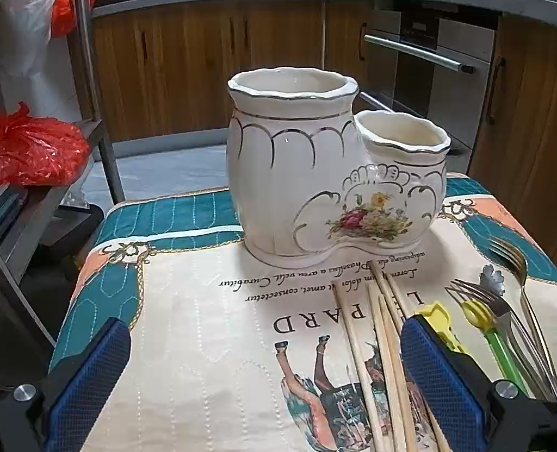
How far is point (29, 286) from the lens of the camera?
0.576 m

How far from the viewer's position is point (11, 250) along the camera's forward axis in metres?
0.320

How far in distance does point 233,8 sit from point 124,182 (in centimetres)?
91.6

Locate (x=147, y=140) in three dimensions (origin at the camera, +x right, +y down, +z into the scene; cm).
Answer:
(-64.3, -42.6, 153.2)

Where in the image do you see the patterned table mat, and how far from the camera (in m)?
(213,444), 0.143 m

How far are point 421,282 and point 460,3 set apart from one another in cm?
66.7

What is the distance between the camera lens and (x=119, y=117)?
1423 millimetres

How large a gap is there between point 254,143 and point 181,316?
122mm

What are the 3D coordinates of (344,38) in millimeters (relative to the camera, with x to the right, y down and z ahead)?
(276, -769, 1208)

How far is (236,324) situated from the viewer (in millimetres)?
209

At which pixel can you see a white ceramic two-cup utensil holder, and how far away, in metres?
[322, 167], 0.196 metres

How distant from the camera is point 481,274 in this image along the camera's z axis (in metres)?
0.235

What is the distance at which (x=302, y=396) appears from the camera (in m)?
0.169

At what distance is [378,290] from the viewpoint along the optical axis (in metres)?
0.234

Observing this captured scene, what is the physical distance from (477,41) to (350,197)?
0.639 meters

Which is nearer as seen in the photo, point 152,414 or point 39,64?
point 152,414

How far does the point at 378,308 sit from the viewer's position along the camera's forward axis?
219 mm

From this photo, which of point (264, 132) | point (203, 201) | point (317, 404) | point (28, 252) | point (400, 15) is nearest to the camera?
point (317, 404)

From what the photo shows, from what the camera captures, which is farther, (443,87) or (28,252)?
(443,87)
